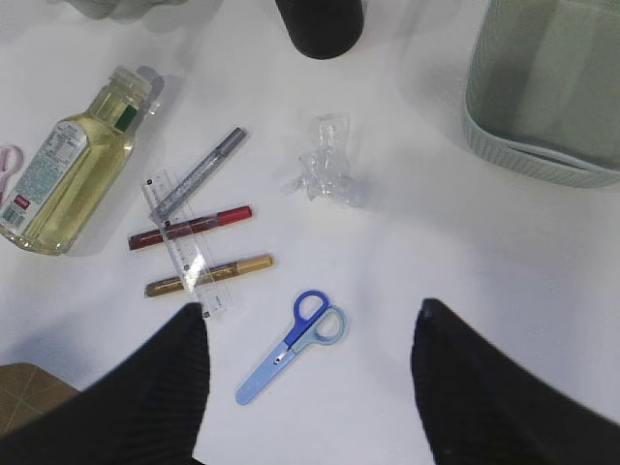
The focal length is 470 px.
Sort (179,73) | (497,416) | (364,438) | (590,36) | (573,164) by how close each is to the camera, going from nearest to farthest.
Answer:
(497,416)
(573,164)
(364,438)
(590,36)
(179,73)

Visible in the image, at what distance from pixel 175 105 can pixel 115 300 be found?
8.61 inches

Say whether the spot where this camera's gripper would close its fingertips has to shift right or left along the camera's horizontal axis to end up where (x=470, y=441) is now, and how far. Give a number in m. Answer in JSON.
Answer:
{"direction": "right", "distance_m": 0.029}

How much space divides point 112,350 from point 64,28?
0.392 meters

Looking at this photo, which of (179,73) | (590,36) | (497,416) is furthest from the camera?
(179,73)

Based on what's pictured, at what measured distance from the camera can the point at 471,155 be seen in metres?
0.448

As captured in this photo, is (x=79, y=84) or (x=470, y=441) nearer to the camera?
(x=470, y=441)

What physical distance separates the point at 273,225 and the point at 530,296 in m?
0.241

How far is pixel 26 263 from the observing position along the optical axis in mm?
521

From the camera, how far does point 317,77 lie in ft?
1.638

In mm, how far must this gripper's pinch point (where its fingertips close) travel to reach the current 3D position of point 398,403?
331

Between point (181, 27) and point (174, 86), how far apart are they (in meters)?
0.074

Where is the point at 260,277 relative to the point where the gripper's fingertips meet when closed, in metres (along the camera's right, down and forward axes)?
(-0.050, 0.037, 0.342)

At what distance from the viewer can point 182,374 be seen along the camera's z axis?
0.098m

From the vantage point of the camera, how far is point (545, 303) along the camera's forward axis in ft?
1.331

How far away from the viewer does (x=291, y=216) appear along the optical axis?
1.544 ft

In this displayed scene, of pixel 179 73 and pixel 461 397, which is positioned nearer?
pixel 461 397

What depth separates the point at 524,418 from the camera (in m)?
0.069

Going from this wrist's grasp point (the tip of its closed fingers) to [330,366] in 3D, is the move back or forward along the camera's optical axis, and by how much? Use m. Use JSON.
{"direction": "forward", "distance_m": 0.309}

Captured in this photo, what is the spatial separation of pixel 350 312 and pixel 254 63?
0.934 feet

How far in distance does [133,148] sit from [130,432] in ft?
1.625

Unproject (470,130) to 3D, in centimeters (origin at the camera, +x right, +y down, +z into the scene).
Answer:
(12.6, -6.7, 38.2)

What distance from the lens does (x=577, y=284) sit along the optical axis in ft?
1.325

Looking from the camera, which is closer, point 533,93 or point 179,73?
point 533,93

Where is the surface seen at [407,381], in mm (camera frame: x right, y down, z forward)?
(83, 145, 414)

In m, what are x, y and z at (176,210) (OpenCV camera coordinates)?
(-0.141, -0.003, 0.494)

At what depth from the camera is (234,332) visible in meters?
0.455
